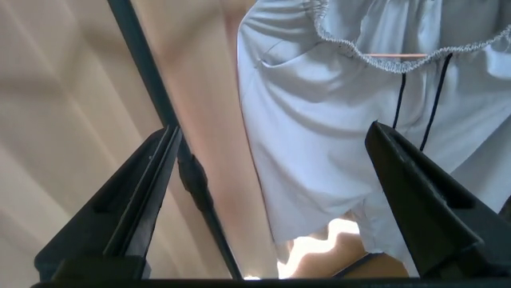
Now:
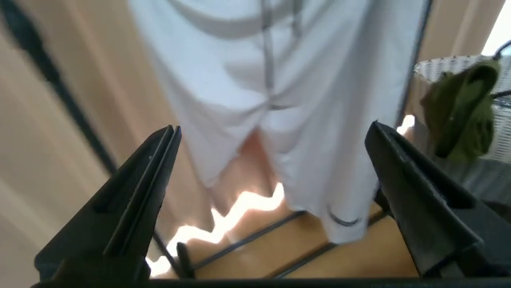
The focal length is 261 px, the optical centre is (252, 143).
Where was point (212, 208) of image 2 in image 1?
[278, 261]
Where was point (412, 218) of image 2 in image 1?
on the gripper
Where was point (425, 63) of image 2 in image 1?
hidden
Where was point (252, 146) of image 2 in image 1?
hidden
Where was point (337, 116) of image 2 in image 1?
hidden
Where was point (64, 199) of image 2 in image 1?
[160, 274]
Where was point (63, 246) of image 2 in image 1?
on the gripper
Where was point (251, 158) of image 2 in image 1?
hidden
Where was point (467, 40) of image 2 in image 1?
out of view
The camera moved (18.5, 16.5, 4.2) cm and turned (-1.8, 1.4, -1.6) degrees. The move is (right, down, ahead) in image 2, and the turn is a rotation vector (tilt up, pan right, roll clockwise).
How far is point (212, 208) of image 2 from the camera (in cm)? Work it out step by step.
Match in image 1: (278, 261)
Lens distortion: small
With the camera's turn undone = (278, 261) rotated by (1.8, -1.4, 1.6) degrees = (268, 252)
Parallax in x = 268 - 212 = 56 px
Pixels from centre = 268 - 252 = 16 px
Depth = (focal length × move right - pixels from centre × move ahead) / parallax = (261 × 18.5 - 16 × 4.2) / 56 = (4828.5 - 67.2) / 56 = 4761.3 / 56 = 85.0 cm
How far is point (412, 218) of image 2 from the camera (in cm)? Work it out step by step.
Match in image 1: it moves with the camera, so can't triangulate
Depth ≈ 11.5 cm
